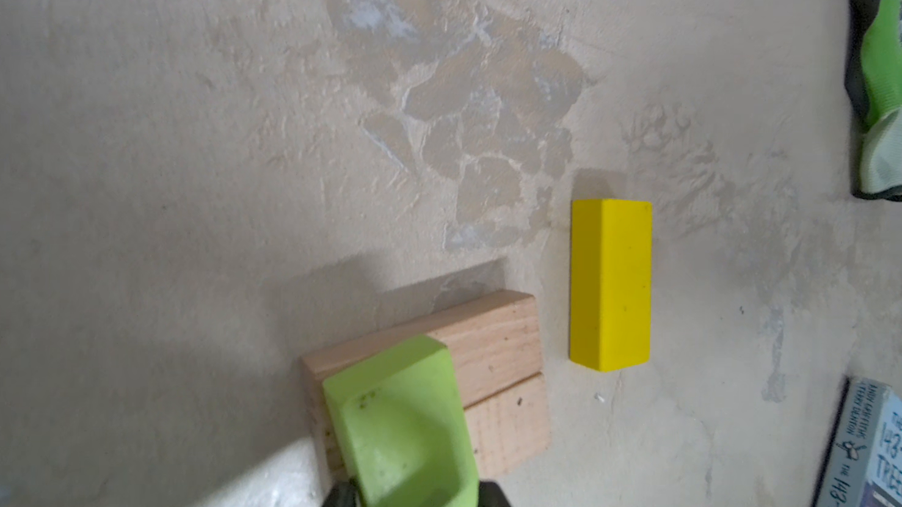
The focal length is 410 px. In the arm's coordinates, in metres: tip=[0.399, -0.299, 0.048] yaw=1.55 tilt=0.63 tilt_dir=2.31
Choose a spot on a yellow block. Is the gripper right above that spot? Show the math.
Yellow block: at (609, 223)
Spot straight below the gripper: (408, 463)
Offset right in the picture ≈ 0.093 m
Offset up in the picture ≈ 0.052 m
Picture right, in the arm's axes = (cos(yaw), sin(yaw)) = (cos(1.55), sin(1.55)) = (0.021, 1.000)
Picture up, in the arm's axes = (-sin(yaw), cos(yaw)) = (-1.000, 0.021)
Move = offset right × picture right + offset up × picture up = 0.093 × (0.021, 1.000) + 0.052 × (-1.000, 0.021) = (-0.050, 0.094) m
New position = tip + move = (0.399, -0.299) + (-0.050, 0.094) = (0.349, -0.205) m
Distance to move = √((-0.050)² + 0.094²) = 0.106 m
Lined up (within 0.02 m)? 0.106 ≥ 0.02, so no
